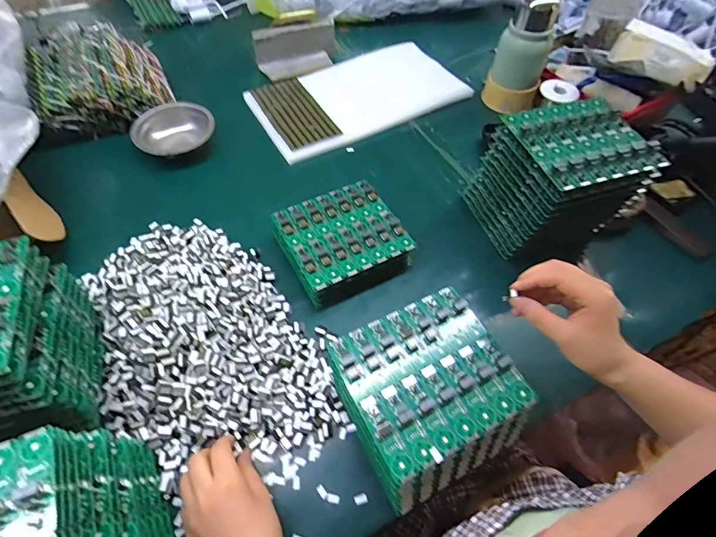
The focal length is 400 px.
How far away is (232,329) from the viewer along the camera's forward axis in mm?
447

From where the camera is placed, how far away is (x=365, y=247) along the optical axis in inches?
20.22

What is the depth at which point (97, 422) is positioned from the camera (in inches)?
15.38

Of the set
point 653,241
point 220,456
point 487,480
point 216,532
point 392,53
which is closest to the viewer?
point 216,532

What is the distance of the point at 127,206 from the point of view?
692 millimetres

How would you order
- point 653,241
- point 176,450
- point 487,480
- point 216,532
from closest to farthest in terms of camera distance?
point 216,532 < point 176,450 < point 487,480 < point 653,241

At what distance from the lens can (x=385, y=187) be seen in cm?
63.5

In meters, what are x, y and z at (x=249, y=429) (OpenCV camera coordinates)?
(-0.114, 0.168, 0.417)

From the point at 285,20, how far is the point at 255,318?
56.8cm

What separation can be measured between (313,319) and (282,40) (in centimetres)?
59.5

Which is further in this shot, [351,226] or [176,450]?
[351,226]

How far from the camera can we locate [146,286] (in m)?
0.463

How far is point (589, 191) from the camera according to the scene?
1.551ft

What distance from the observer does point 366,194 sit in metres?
0.562

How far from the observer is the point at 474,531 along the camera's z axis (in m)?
0.307

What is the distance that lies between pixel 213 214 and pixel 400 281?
336mm

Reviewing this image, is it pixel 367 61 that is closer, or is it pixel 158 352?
pixel 158 352

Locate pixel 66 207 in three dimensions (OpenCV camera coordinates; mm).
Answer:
(-478, -101, 653)

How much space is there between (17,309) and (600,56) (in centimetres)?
92.5

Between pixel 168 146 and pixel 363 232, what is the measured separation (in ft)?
1.246

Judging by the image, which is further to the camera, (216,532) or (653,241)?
(653,241)

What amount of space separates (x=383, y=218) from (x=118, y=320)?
0.339 metres

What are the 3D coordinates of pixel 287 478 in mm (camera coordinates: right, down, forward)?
(-71, 212, 402)
